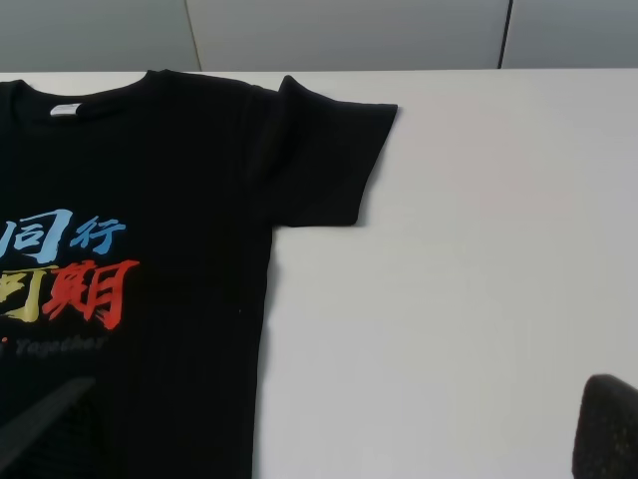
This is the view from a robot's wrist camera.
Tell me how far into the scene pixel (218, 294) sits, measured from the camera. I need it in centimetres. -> 46.1 cm
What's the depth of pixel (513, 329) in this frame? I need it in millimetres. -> 427 mm
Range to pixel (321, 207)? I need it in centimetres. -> 51.8 cm
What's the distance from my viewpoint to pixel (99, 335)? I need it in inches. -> 17.3 in
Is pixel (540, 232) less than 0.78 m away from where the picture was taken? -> yes
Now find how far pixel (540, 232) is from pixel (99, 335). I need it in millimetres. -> 350 mm
